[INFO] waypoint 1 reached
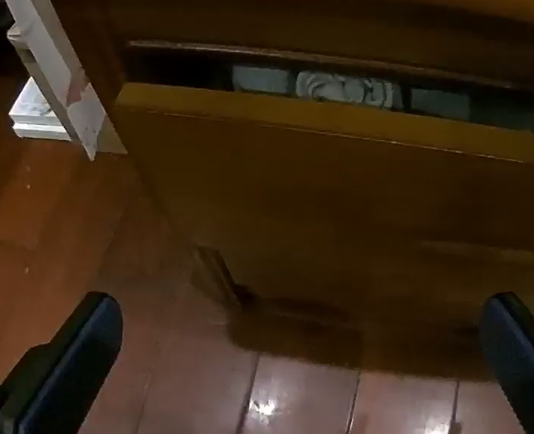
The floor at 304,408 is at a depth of 489 mm.
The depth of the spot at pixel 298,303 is 547 mm.
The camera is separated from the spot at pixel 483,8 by 115 mm.
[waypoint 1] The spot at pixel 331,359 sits 512 mm from the camera.
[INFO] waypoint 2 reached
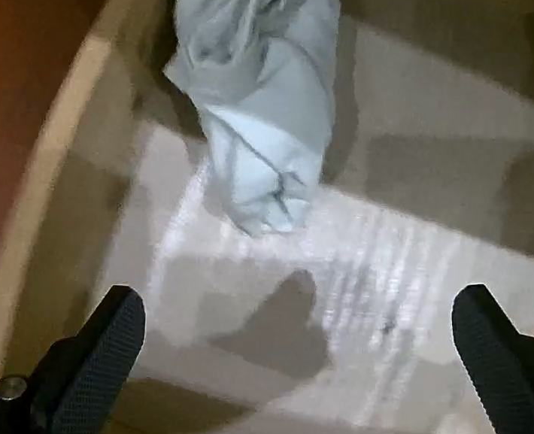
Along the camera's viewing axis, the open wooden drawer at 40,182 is 127 mm out.
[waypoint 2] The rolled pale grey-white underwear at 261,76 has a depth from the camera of 155 mm.
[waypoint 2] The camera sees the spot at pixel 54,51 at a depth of 460 mm.
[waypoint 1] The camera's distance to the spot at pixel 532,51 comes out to 154 mm.
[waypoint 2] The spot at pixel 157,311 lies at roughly 193 mm from the camera.
